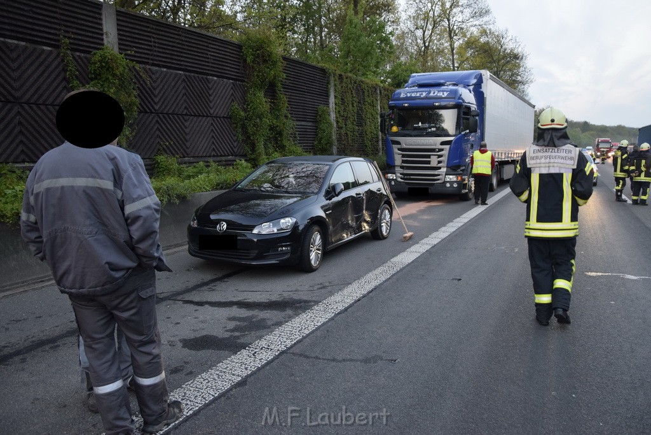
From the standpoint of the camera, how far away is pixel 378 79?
2783 centimetres

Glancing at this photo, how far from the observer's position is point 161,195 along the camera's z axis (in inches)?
340

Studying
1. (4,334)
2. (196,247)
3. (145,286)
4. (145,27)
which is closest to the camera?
(145,286)

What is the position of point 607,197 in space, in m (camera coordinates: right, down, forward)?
(9.05, -0.65, 16.84)

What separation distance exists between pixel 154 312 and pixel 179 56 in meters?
10.6

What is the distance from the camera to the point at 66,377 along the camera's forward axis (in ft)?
12.5

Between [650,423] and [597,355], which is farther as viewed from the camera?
[597,355]

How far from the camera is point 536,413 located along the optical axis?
325 cm

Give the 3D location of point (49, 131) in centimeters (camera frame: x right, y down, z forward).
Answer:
(-486, -151, 923)

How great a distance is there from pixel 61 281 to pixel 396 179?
521 inches

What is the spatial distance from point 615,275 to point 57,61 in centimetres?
958

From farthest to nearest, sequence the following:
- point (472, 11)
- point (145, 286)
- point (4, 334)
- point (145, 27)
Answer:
point (472, 11) → point (145, 27) → point (4, 334) → point (145, 286)

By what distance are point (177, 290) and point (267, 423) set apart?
3.32 m

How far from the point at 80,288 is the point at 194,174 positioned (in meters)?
9.08

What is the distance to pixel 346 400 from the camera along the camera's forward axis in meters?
3.42

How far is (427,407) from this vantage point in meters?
3.31

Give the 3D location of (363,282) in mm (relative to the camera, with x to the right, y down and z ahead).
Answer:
(456, 782, 6328)

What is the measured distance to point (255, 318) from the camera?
5074mm

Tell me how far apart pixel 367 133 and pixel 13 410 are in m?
21.1

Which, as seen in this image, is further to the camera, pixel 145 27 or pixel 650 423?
pixel 145 27

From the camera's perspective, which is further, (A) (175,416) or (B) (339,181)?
(B) (339,181)

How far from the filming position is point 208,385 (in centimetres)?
361

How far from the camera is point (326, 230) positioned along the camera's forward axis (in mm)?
7309
